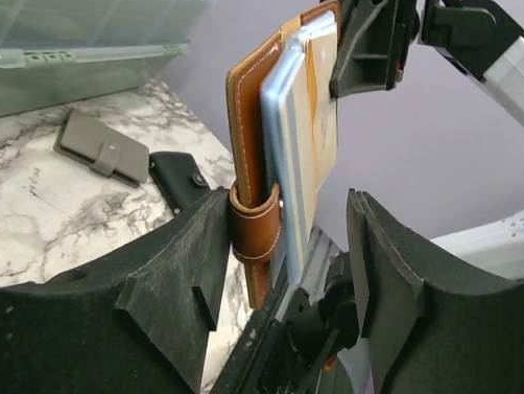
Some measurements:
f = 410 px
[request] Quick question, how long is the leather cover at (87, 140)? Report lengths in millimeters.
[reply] 105 mm.
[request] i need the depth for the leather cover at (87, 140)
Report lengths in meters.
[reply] 0.465 m.
